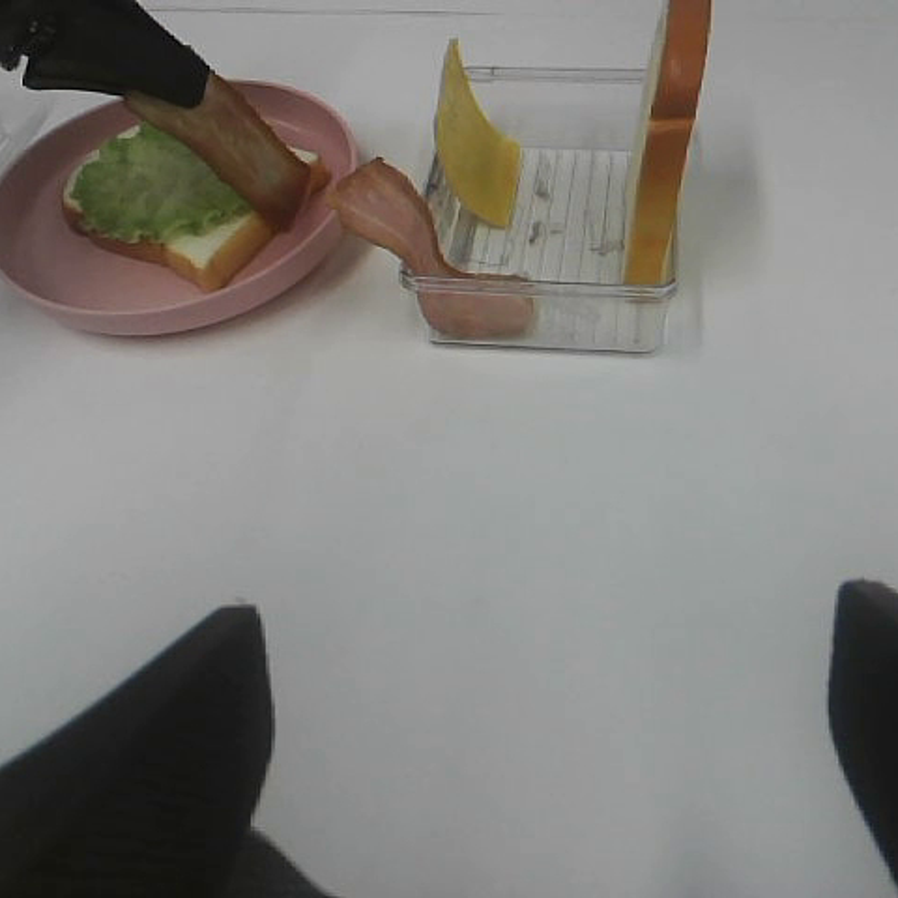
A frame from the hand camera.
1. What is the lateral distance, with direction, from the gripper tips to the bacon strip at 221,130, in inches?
5.9 inches to the left.
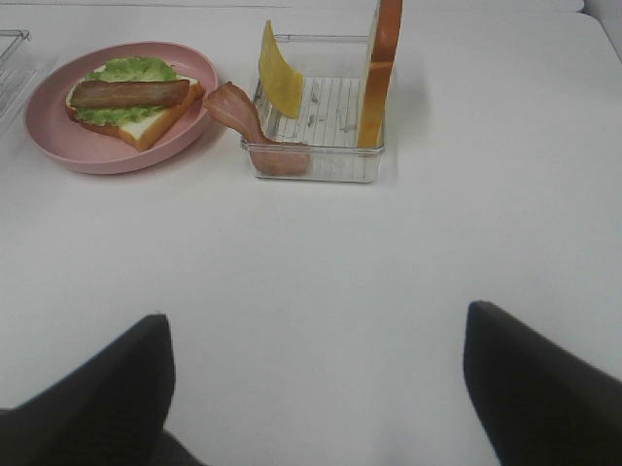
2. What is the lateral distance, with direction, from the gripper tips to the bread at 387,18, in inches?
2.7 inches to the right.
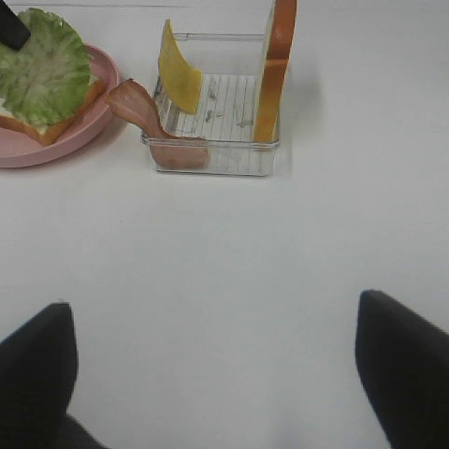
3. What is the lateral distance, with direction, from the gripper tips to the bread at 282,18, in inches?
2.7 inches to the right.
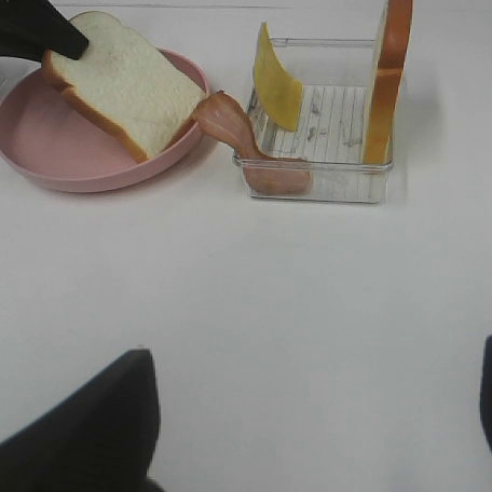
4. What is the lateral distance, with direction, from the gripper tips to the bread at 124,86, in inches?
6.4 inches to the left.
